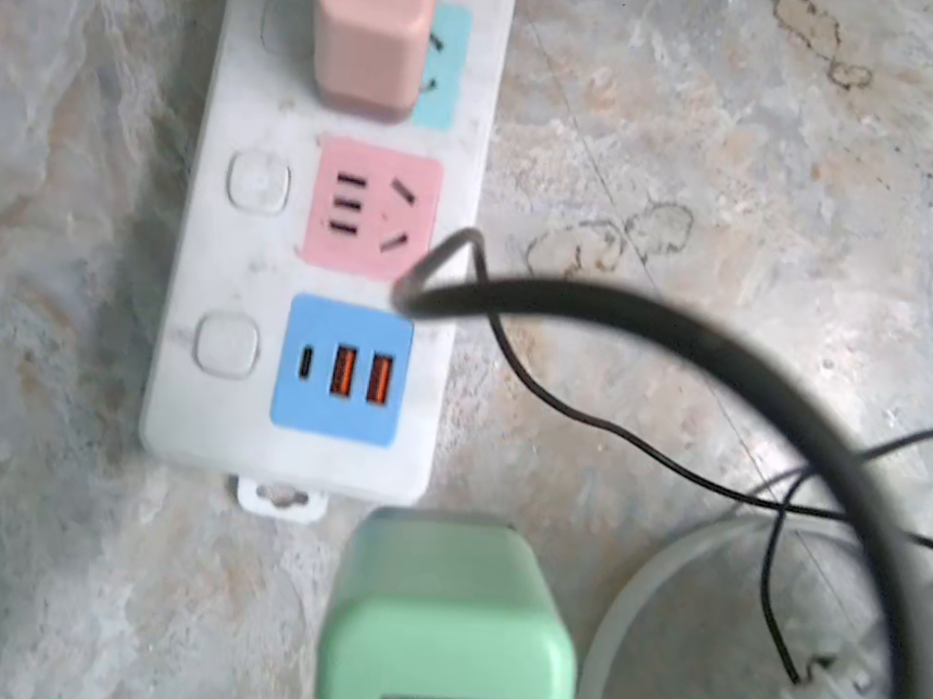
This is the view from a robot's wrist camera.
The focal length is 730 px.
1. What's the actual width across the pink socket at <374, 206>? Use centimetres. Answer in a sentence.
Side to side, the width of the pink socket at <374, 206> is about 3.3 centimetres.
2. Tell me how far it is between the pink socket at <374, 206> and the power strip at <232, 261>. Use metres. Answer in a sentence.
The vector from the pink socket at <374, 206> to the power strip at <232, 261> has a length of 0.040 metres.
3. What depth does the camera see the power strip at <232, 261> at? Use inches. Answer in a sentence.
Along the camera's viewing axis, the power strip at <232, 261> is 7.6 inches out.
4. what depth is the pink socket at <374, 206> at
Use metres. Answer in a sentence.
The camera sees the pink socket at <374, 206> at a depth of 0.198 metres.
